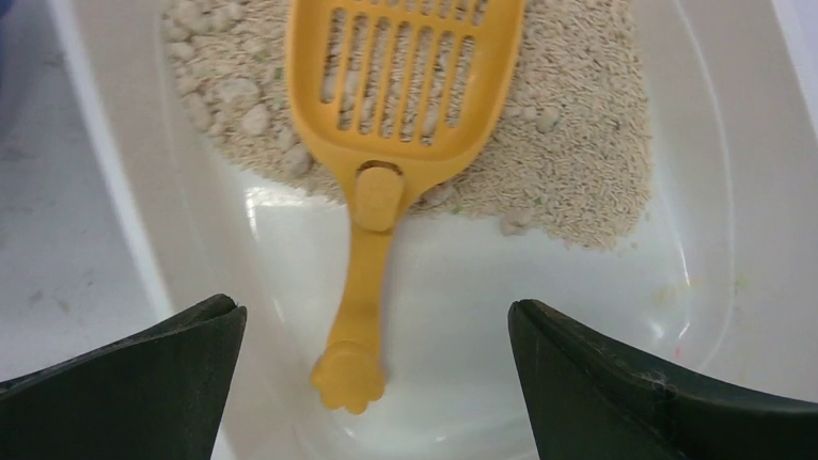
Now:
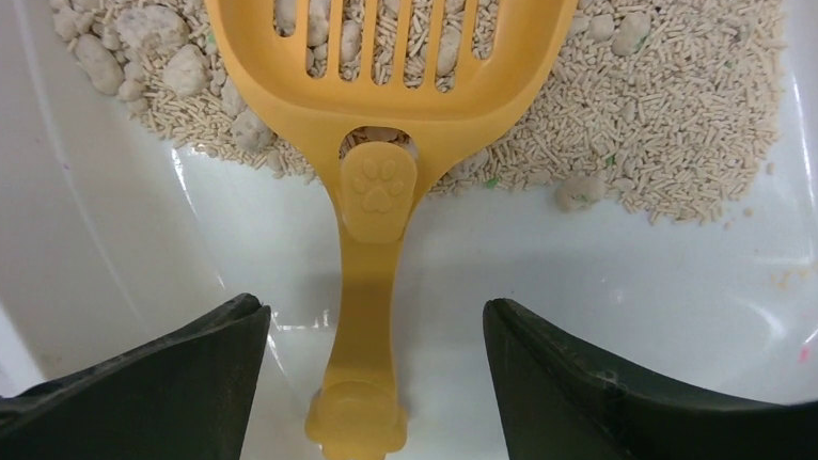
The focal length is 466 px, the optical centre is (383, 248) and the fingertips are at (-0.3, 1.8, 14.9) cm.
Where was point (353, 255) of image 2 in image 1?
[359, 242]
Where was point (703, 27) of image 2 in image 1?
[593, 119]
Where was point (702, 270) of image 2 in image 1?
[603, 284]
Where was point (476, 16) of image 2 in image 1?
[449, 101]
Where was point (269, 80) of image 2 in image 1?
[314, 126]
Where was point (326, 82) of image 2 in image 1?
[349, 134]
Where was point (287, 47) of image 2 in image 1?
[326, 110]
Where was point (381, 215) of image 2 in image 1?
[378, 211]
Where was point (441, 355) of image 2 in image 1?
[414, 334]
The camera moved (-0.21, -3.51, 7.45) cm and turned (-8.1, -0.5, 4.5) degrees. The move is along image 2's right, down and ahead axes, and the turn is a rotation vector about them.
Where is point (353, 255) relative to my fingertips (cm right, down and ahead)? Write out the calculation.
Match in image 1: (359, 242)
Lens distortion: small
With the camera's turn undone = (359, 242) rotated by (8.1, 0.5, -4.5) degrees = (360, 177)
Parallax in y = 177 - 255 = -78 px
Pixels from centre = 177 - 248 = -71 px
Depth = (focal length * move down - pixels from centre * move ahead) / parallax = (466 * (-3.51) - (-71) * 7.45) / (-78) = (-1635.66 - (-528.95)) / (-78) = -1106.71 / (-78) = 14.2 cm
Right of the camera = (x - centre x) * depth / focal length = (353 - 383) * 14.2 / 466 = -0.9 cm
Down from the camera = (y - centre y) * depth / focal length = (255 - 248) * 14.2 / 466 = 0.2 cm
From the fingertips = (right, down, depth) - fingertips = (-0.9, 0.2, 14.2) - (-0.3, 1.8, 14.9) = (-0.6, -1.6, -0.7) cm
Between the fingers? maybe
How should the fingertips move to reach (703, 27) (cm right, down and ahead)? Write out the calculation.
Match in image 1: (593, 119)
Lens distortion: small
With the camera's turn undone = (593, 119) rotated by (8.1, 0.5, -4.5) degrees = (595, 26)
Parallax in x = 595 - 703 = -108 px
Pixels from centre = 595 - 383 = 212 px
Depth = (focal length * move right - pixels from centre * move ahead) / parallax = (466 * (-0.21) - 212 * 7.45) / (-108) = (-97.86 - 1579.4) / (-108) = -1677.26 / (-108) = 15.5 cm
Right of the camera ~ 10.8 cm
Down from the camera ~ -7.5 cm
From the fingertips = (right, down, depth) - fingertips = (10.8, -7.5, 15.5) - (-0.3, 1.8, 14.9) = (11.1, -9.3, 0.6) cm
Between the fingers? no
